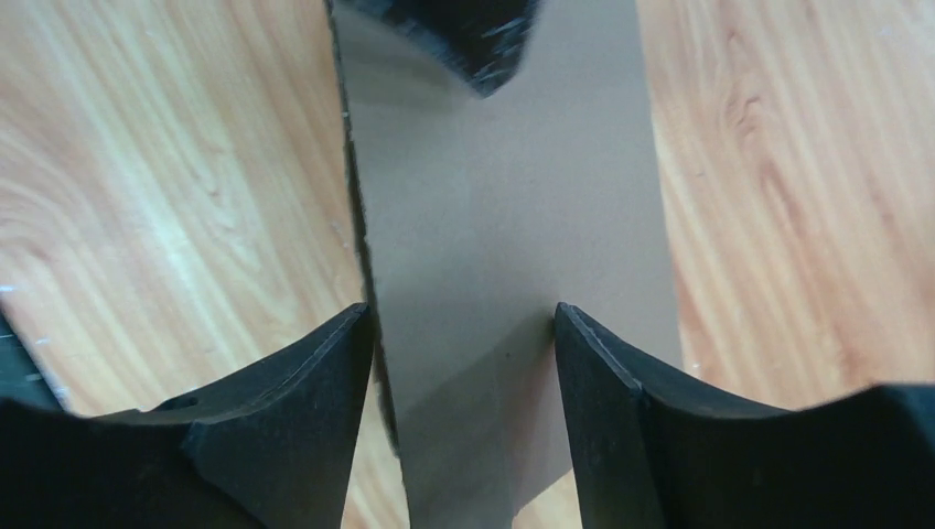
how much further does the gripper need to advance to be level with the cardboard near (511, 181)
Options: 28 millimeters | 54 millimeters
28 millimeters
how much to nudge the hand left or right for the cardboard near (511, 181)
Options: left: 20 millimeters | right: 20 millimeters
right: 20 millimeters
